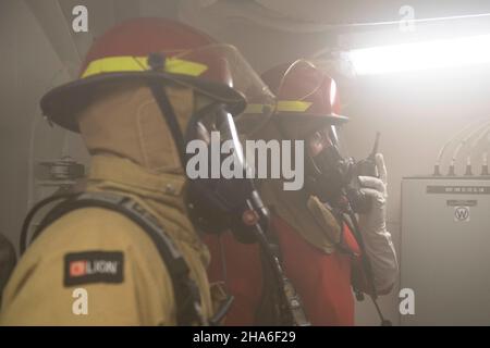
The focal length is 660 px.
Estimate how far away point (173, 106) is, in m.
1.075
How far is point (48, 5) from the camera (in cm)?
153.5
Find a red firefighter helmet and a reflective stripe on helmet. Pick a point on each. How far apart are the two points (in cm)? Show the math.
Red firefighter helmet: pixel (173, 67), depth ≈ 108.1 cm
Reflective stripe on helmet: pixel (142, 65), depth ≈ 107.0 cm
Difference in the image plane ≈ 5.0 cm
Depth difference = 108.1 - 107.0 = 1.1 cm
Total distance = sqrt(difference in the image plane^2 + depth difference^2) = sqrt(5.0^2 + 1.1^2) = 5.1 cm
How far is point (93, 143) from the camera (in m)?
1.086
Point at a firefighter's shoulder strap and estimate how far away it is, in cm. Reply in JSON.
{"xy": [151, 230], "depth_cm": 96.9}
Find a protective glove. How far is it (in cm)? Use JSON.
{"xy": [378, 230], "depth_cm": 166.8}
